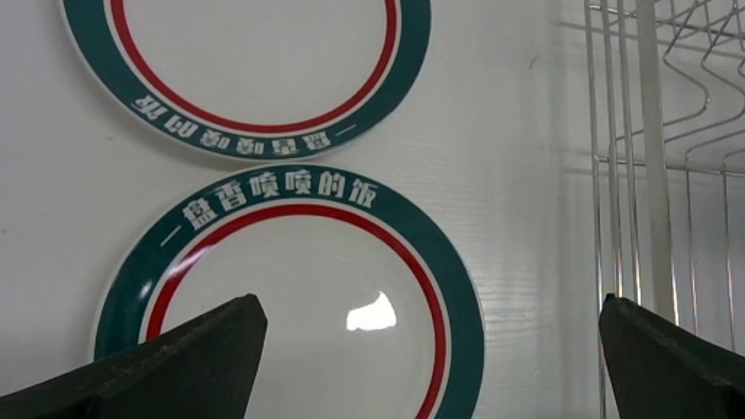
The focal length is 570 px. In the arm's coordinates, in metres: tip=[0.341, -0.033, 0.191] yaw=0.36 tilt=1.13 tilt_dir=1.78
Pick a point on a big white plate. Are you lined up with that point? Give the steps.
Big white plate: pixel (367, 384)
Where the gripper would land if lowered vertically: (348, 345)
Offset right in the image ≈ 0.012 m
Offset up in the image ≈ -0.022 m
Image right, in the arm's axes = (cos(yaw), sin(yaw)) = (cos(0.36), sin(0.36)) = (0.936, 0.352)
Image up, in the arm's axes = (-sin(yaw), cos(yaw)) = (-0.352, 0.936)
Move = offset right · image right + offset up · image up = 0.012 · (0.936, 0.352) + (-0.022) · (-0.352, 0.936) = (0.019, -0.016) m
Target = tip + move = (0.341, -0.033) + (0.019, -0.016) = (0.360, -0.049) m
Length of the move = √(0.019² + (-0.016)²) = 0.025 m
Lined up (within 0.02 m)? 0.025 ≥ 0.02, so no
